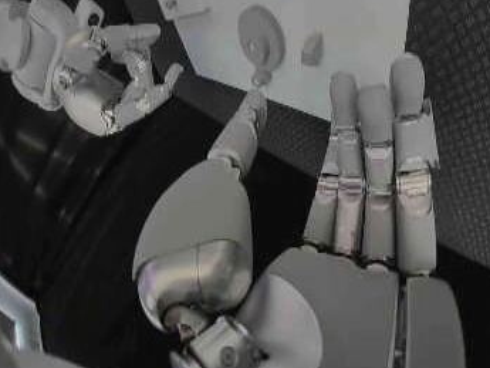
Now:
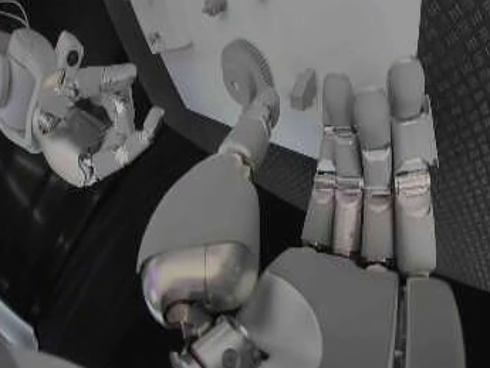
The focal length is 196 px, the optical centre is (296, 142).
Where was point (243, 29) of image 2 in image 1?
out of view
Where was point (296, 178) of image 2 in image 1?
[301, 137]
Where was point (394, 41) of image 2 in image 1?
[389, 12]
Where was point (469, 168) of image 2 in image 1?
[455, 128]
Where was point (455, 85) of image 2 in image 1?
[440, 52]
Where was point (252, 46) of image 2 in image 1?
[268, 12]
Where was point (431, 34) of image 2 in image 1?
[420, 8]
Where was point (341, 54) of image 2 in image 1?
[346, 21]
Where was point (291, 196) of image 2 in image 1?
[296, 157]
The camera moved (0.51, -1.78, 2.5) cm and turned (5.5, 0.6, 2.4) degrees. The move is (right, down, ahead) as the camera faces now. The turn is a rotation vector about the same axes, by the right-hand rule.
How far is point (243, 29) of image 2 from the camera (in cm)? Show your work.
In image 1: out of view, so can't triangulate
Depth ≈ 15.6 cm
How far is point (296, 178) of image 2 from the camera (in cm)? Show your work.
In image 1: (301, 137)
Lens distortion: too large to triangulate
Depth ≈ 27.4 cm
